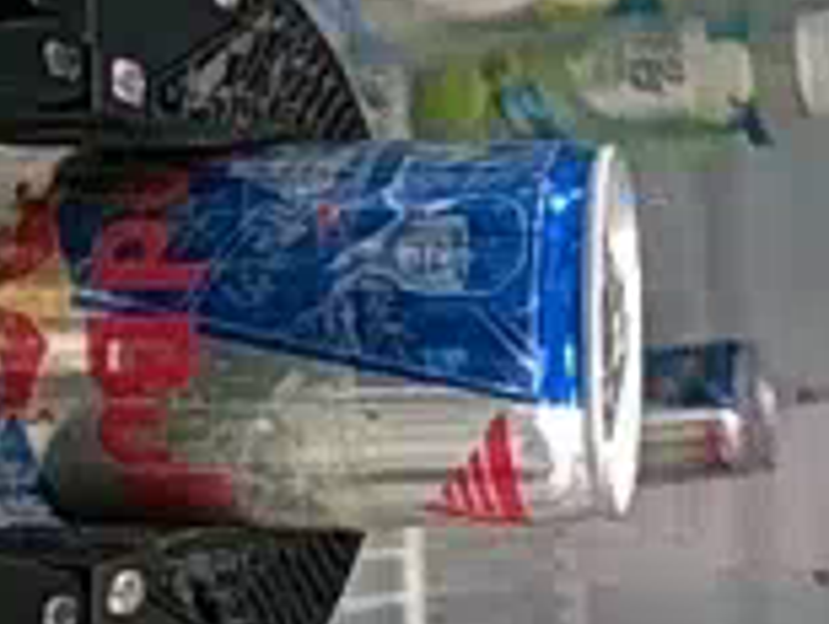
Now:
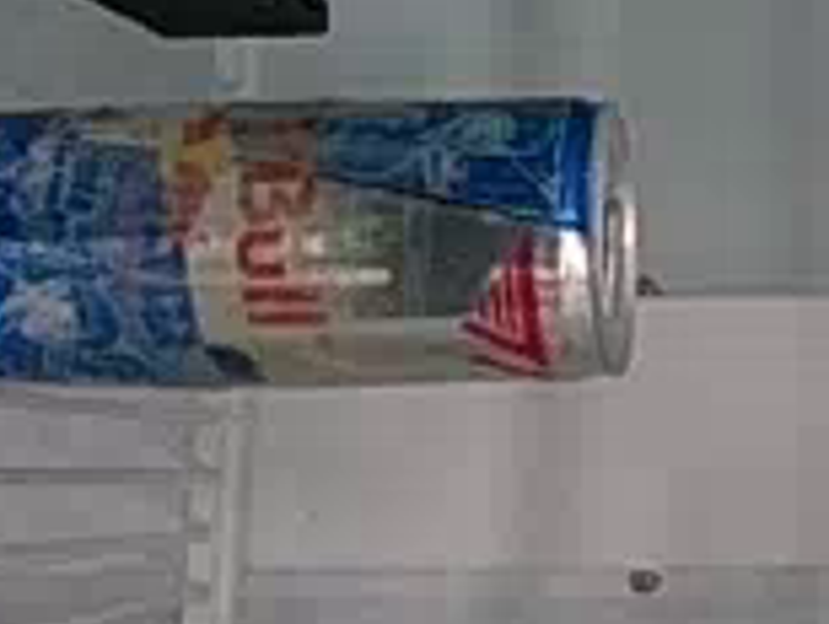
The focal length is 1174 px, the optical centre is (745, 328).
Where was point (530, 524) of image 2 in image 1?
[751, 548]
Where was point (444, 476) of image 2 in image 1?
[698, 523]
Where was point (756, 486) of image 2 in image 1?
out of view
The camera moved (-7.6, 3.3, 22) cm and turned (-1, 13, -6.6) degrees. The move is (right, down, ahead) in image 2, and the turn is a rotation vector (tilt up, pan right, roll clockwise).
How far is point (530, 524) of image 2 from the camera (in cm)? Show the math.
Same point in image 1: (751, 548)
Lens distortion: small
Without the rotation = (751, 548) rotated by (1, -13, 6.6) degrees = (456, 516)
Disparity in x = 456 - 530 = -74 px
Pixels from centre = 456 - 745 = -289 px
Depth = (focal length * move right - pixels from centre * move ahead) / disparity = (1174 * (-7.6) - (-289) * 22) / (-74) = (-8922.4 - (-6358)) / (-74) = -2564.4 / (-74) = 34.7 cm
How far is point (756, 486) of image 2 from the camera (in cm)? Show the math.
Same point in image 1: out of view, so can't triangulate
Depth by eye ≈ 35.0 cm
